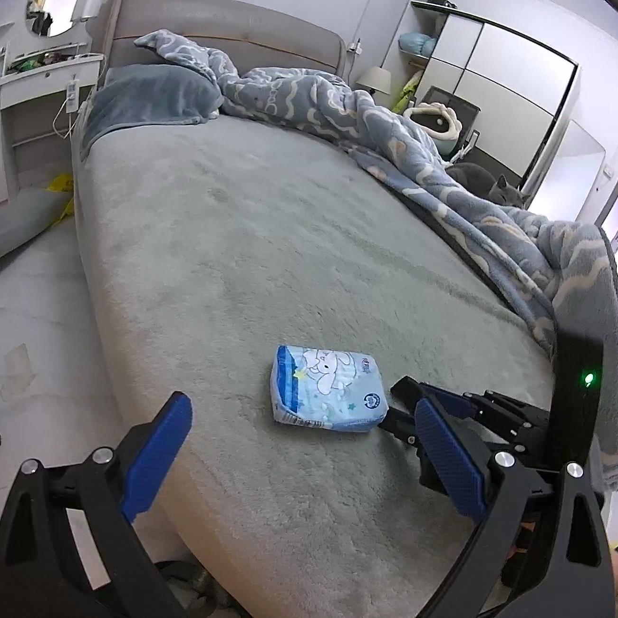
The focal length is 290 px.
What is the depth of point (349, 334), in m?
0.242
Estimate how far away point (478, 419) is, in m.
0.187
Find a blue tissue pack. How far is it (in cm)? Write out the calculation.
Position in the image: (326, 389)
Edges: (270, 383), (385, 396)
Apparent size = sqrt((385 - 270)**2 + (396 - 383)**2) = 116 px
Actual size ~ 7.5 cm
Depth = focal length * actual size / apparent size = 290 * 7.5 / 116 = 18.8 cm
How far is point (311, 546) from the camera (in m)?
0.129
